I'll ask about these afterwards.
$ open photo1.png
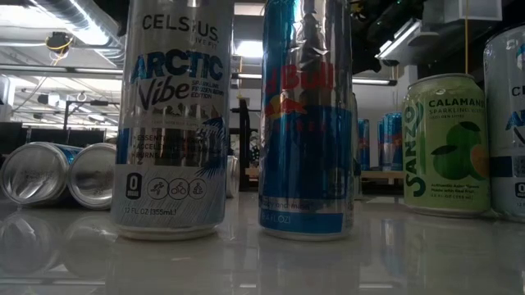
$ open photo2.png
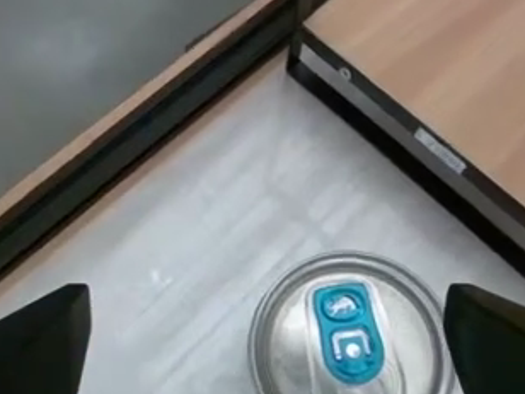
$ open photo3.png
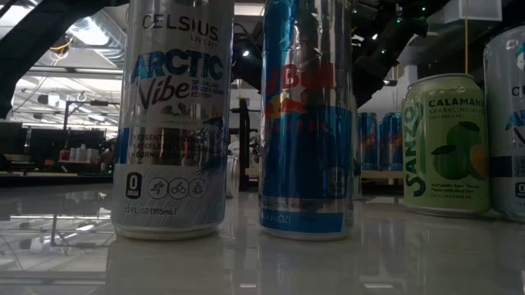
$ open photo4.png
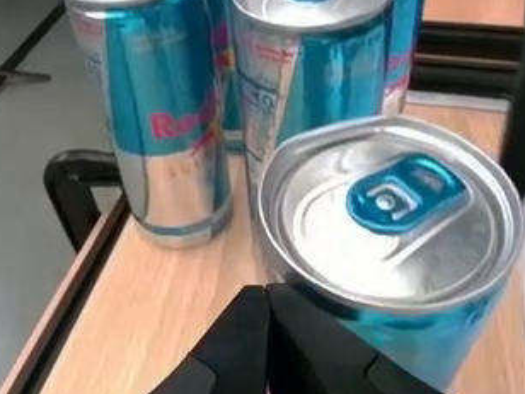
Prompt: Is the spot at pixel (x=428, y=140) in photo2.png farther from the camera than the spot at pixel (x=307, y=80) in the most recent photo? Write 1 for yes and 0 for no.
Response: 1

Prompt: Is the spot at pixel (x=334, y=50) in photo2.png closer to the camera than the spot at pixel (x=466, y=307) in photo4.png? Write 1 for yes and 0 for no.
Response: 0

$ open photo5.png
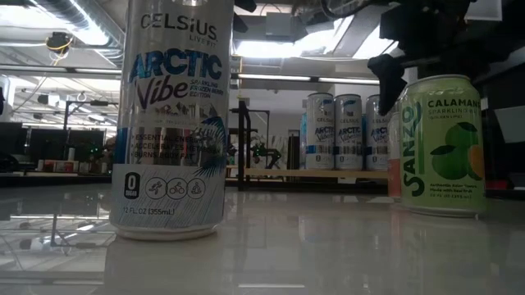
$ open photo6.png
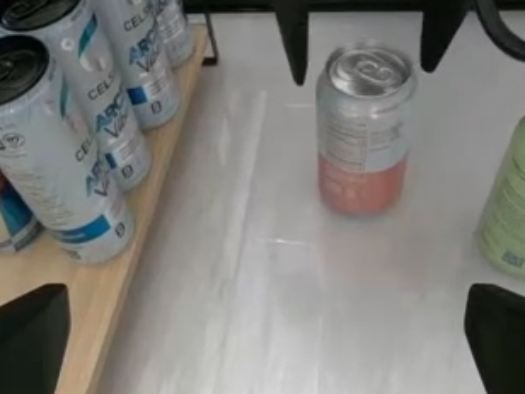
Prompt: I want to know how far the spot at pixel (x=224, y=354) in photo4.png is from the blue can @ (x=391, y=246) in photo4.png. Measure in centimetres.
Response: Around 4.8 centimetres

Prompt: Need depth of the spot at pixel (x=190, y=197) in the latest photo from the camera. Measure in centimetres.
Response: Around 45.9 centimetres

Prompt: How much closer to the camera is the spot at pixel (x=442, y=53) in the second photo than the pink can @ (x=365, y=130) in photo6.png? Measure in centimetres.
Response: 8.2 centimetres

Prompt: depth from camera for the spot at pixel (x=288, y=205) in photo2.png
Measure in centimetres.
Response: Around 29.2 centimetres

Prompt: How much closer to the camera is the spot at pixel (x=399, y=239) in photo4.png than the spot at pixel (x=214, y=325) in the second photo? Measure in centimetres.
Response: 15.9 centimetres

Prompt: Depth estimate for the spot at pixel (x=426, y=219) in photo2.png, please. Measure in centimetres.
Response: Around 29.4 centimetres

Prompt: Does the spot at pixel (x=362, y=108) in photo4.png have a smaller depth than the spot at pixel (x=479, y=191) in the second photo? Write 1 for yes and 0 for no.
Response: 1

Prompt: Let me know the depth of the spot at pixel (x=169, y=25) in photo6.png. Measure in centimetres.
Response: Around 44.7 centimetres

